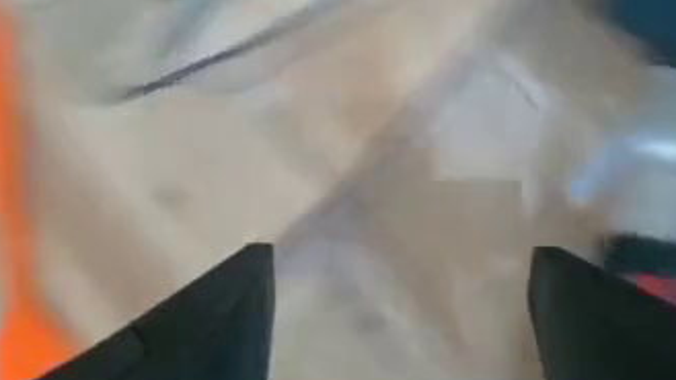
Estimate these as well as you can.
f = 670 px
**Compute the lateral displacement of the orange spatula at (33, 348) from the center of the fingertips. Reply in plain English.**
Approximately 14.8 centimeters left.

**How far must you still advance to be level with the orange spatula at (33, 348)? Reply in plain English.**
Something like 15.1 centimeters.

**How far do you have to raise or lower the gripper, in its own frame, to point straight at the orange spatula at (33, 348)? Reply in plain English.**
Move the gripper 12.7 centimeters down.

